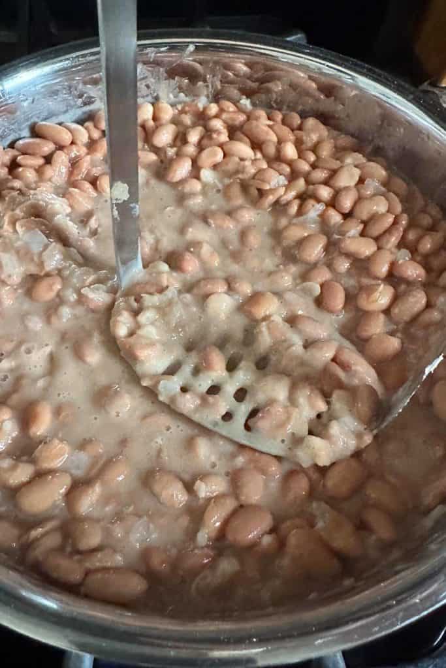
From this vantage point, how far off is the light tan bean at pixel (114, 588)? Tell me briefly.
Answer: 257 mm, roughly.
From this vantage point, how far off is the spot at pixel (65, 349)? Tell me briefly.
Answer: 308 mm, roughly.
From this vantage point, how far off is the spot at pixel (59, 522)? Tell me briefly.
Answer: 274 mm, roughly.
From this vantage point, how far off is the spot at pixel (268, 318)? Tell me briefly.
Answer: 314 mm, roughly.
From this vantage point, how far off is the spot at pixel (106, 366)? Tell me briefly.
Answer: 304 mm, roughly.
